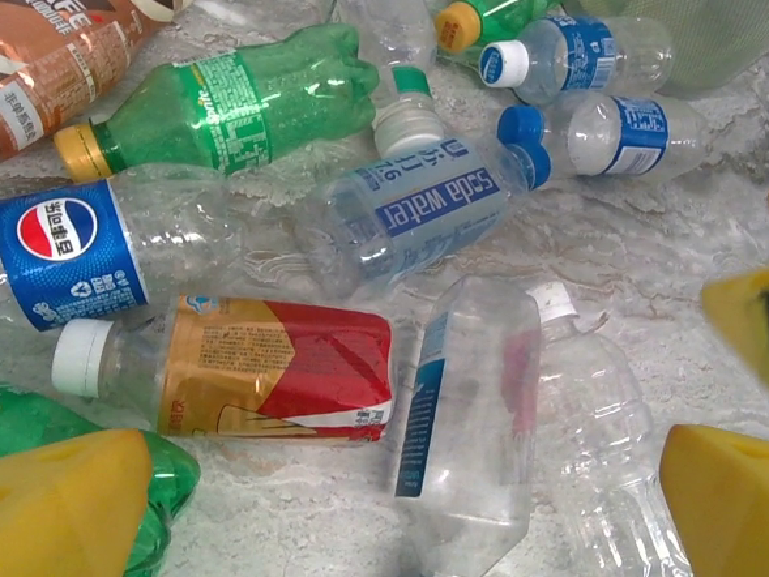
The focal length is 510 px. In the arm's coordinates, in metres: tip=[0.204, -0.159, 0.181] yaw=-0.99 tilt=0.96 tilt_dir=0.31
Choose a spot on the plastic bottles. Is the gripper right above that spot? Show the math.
Plastic bottles: pixel (415, 205)
Where the gripper would land: (272, 493)
Error right in the image ≈ 0.048 m
Error up in the image ≈ 0.129 m
Image right, in the arm's axes = (cos(yaw), sin(yaw)) = (cos(-0.99), sin(-0.99)) = (0.549, -0.836)
Image up, in the arm's axes = (-sin(yaw), cos(yaw)) = (0.836, 0.549)
Move = error right × image right + error up × image up = 0.048 × (0.549, -0.836) + 0.129 × (0.836, 0.549) = (0.134, 0.031) m
Target = tip + move = (0.204, -0.159) + (0.134, 0.031) = (0.338, -0.128) m
Length of the move = √(0.134² + 0.031²) = 0.138 m
Lined up (within 0.02 m)? 0.138 ≥ 0.02, so no
